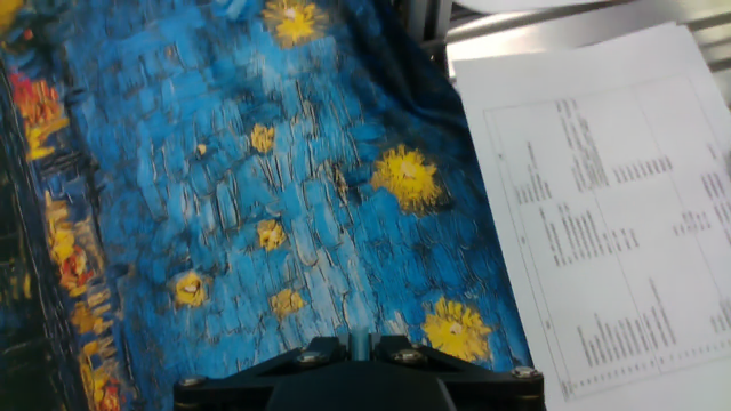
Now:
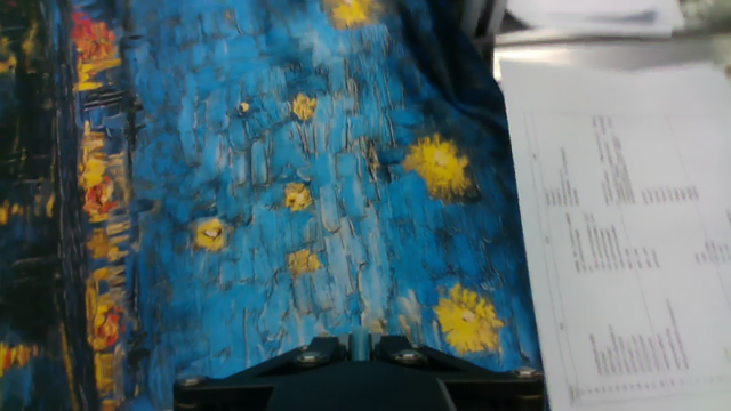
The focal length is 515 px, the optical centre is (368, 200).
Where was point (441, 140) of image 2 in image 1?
[406, 150]
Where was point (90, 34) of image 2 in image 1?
[33, 96]
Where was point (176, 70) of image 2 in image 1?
[125, 121]
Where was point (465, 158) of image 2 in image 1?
[432, 164]
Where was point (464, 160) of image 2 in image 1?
[432, 167]
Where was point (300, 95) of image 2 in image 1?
[257, 126]
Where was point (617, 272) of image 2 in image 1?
[597, 259]
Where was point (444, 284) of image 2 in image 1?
[429, 300]
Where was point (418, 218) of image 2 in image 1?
[394, 236]
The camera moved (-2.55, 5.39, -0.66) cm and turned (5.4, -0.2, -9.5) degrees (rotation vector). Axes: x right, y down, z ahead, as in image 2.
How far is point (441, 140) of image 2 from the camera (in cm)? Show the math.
In image 1: (406, 150)
Lens distortion: small
With the camera's turn undone = (406, 150) rotated by (-5.4, 0.2, 9.5) degrees = (411, 206)
Disparity in y = 206 - 140 = 66 px
Pixels from centre = 206 - 200 = 6 px
Depth = (focal length * move down - pixels from centre * move ahead) / disparity = (515 * 5.39 - 6 * (-0.66)) / 66 = (2775.85 - (-3.96)) / 66 = 2779.81 / 66 = 42.1 cm
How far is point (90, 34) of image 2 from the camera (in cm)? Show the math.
In image 1: (33, 96)
Lens distortion: small
With the camera's turn undone = (33, 96) rotated by (-5.4, 0.2, 9.5) degrees = (59, 93)
Disparity in y = 93 - 34 = 59 px
Pixels from centre = 93 - 200 = -107 px
Depth = (focal length * move down - pixels from centre * move ahead) / disparity = (515 * 5.39 - (-107) * (-0.66)) / 59 = (2775.85 - 70.62) / 59 = 2705.23 / 59 = 45.9 cm
